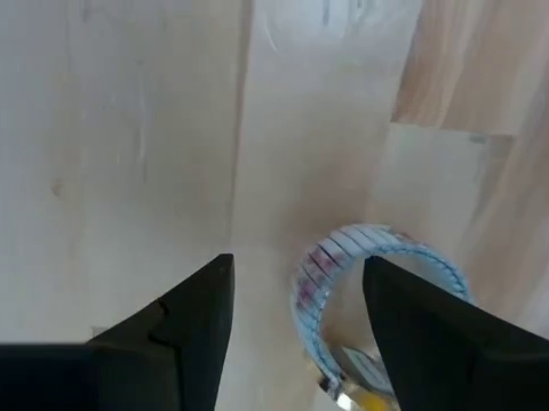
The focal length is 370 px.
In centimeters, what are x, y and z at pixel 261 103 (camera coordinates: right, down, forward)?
(-0.4, -2.8, 10.1)

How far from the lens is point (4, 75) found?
0.289 feet

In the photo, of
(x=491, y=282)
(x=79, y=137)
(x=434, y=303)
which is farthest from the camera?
(x=491, y=282)

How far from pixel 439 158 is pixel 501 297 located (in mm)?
69

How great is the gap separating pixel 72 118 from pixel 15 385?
7.6 centimetres

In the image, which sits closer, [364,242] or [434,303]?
[434,303]

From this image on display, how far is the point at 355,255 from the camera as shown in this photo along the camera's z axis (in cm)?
10.7

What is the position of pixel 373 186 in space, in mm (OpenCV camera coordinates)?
(31, -6, 117)

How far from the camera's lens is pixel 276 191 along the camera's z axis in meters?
0.112

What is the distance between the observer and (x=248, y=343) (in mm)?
136

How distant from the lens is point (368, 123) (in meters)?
0.108

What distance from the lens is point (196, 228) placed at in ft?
0.371

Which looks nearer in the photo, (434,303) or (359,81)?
(434,303)

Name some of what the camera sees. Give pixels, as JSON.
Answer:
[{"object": "clear ring", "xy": [384, 242]}]

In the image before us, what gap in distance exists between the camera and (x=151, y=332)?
2.40 inches

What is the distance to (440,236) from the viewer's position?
5.08 inches

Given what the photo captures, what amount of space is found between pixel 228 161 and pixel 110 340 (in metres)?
0.060

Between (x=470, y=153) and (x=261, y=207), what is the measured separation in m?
0.067
